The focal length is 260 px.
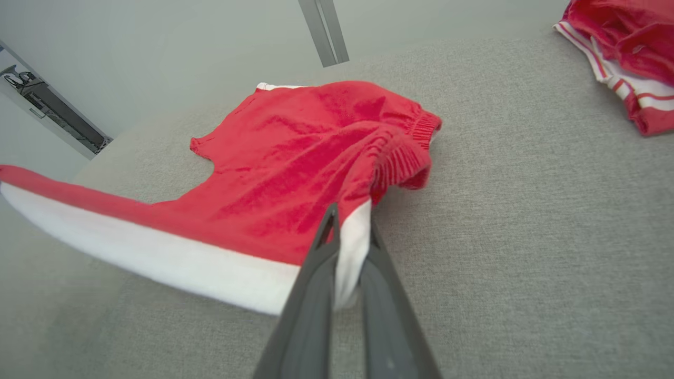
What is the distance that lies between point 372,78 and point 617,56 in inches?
9.13

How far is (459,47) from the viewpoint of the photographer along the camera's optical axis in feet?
1.079

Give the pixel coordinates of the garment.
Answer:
[295, 147]

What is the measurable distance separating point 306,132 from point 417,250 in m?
0.162

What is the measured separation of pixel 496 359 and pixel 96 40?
113.0cm

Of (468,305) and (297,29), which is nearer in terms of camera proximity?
(468,305)

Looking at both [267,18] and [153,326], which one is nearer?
[153,326]

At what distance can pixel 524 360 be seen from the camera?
13.0 cm

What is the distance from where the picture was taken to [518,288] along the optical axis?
0.482 ft

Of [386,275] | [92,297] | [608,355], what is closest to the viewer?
[386,275]

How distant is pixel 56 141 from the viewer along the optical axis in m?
0.761

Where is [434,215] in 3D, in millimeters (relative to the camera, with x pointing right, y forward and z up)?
(70, 187, -19)

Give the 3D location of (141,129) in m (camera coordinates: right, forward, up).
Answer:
(-0.392, 0.514, 0.119)

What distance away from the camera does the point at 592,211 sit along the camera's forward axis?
157 mm

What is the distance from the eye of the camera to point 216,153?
12.50 inches

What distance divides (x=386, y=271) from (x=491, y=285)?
119mm

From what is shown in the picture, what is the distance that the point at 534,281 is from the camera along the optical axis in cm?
14.7

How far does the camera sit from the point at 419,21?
607mm
